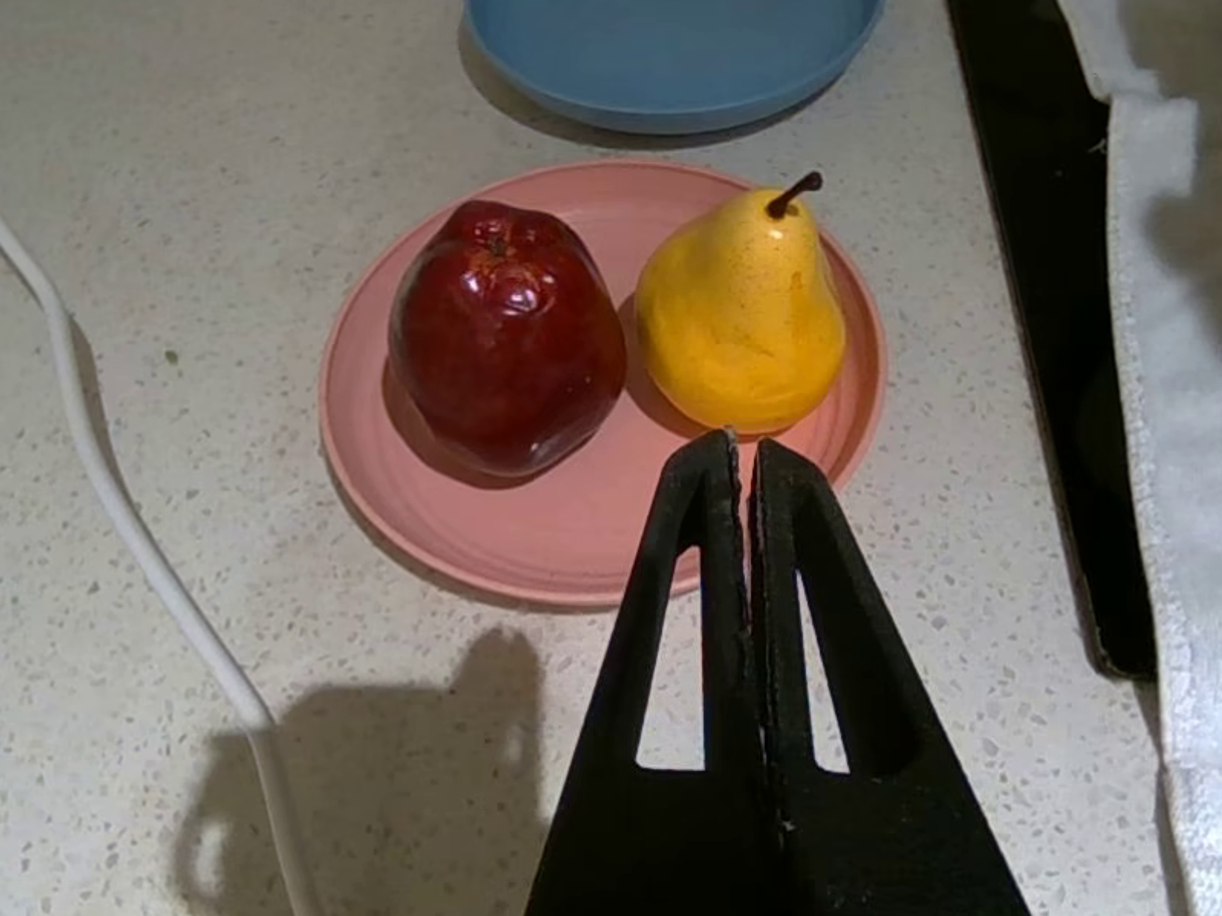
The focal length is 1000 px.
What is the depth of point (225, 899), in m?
0.28
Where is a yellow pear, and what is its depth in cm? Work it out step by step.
Pixel: (736, 291)
Endpoints: (637, 327), (835, 295)
Apparent size = sqrt((835 - 637)**2 + (327 - 295)**2) = 201 px
Real size ~ 6.3 cm
Distance = focal length * real size / apparent size = 1000 * 6.3 / 201 = 31.3 cm
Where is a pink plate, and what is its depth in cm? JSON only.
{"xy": [533, 539], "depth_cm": 32.5}
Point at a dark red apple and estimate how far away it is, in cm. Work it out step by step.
Pixel: (505, 347)
Endpoints: (438, 231), (578, 446)
Apparent size = sqrt((578 - 438)**2 + (446 - 231)**2) = 257 px
Real size ~ 7.7 cm
Distance = focal length * real size / apparent size = 1000 * 7.7 / 257 = 30.0 cm
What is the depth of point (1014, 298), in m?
0.38
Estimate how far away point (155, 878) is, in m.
0.28
